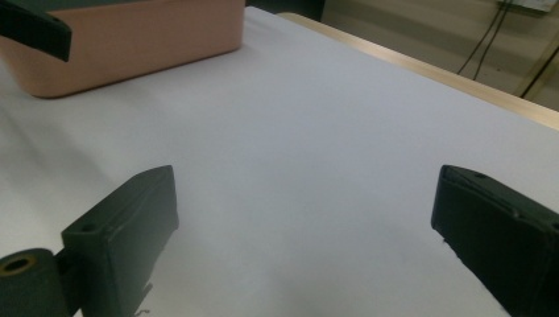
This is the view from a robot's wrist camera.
Query: Tell me which of the surface at (174, 107) and the surface at (340, 296) is more distant from the lens.
Result: the surface at (174, 107)
Query: Tell me which of the surface at (421, 300) and the surface at (259, 160) is more distant from the lens.
Result: the surface at (259, 160)
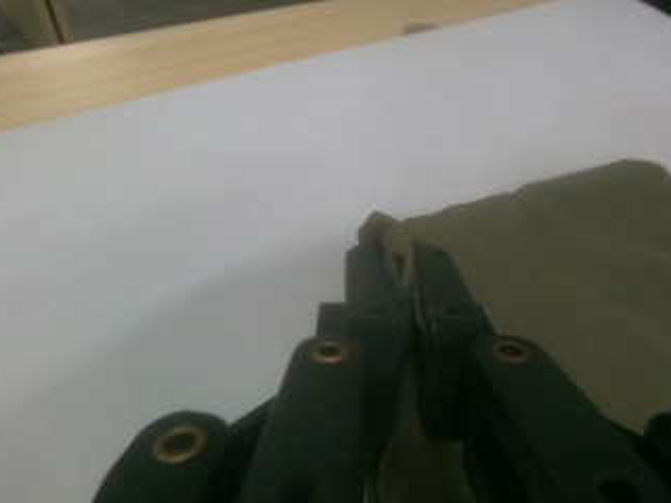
Query: Tell me which of the surface at (625, 116) and the surface at (311, 162) is more distant from the lens.
Result: the surface at (625, 116)
Query: Tell me which of the surface at (344, 235) and the surface at (298, 57) is more distant from the lens.
Result: the surface at (298, 57)
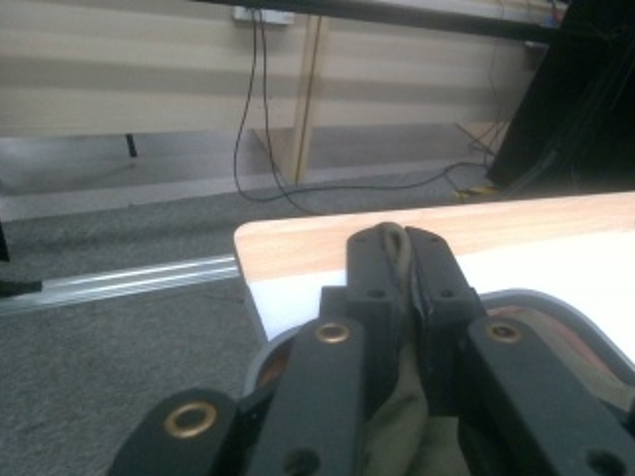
Query: Tell me which of the surface at (52, 26) and the surface at (473, 165) is more distant from the lens.
Result: the surface at (473, 165)
Query: Tell me which of the surface at (24, 141) and the surface at (141, 375) is more distant from the lens.
Result: the surface at (24, 141)
